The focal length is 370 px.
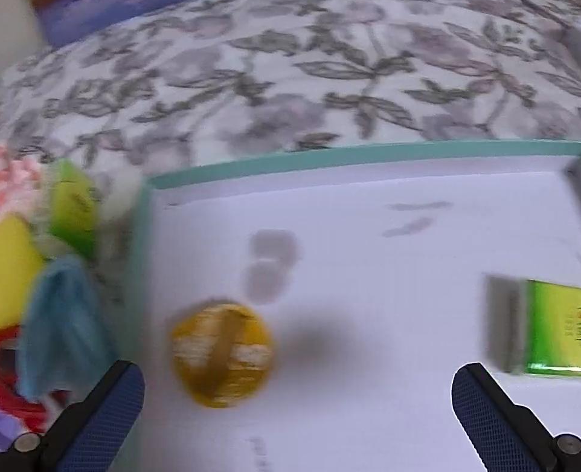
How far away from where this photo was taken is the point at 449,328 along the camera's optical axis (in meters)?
0.172

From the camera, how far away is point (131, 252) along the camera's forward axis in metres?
0.186

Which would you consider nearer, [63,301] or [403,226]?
[63,301]

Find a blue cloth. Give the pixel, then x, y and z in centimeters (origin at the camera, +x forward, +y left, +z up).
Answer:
(58,325), at (15.1, 11.3, -4.2)

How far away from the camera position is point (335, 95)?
259 mm

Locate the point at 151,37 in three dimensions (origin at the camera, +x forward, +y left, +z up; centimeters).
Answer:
(34.5, 15.2, 21.9)

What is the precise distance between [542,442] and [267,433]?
0.436ft

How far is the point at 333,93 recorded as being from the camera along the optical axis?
25.9 centimetres

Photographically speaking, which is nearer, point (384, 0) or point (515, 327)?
point (515, 327)

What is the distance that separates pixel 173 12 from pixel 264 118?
24.3cm

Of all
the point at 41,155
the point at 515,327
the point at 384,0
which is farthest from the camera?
the point at 384,0

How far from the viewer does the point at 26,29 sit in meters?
0.399

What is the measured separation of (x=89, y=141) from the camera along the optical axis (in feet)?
0.913

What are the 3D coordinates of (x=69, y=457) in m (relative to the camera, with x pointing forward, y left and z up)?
(0.059, 0.048, -0.047)

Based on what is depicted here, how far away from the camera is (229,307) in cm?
17.7

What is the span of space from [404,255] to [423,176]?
0.177 ft

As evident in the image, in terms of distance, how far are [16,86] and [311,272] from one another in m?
0.478

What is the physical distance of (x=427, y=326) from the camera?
6.88 inches
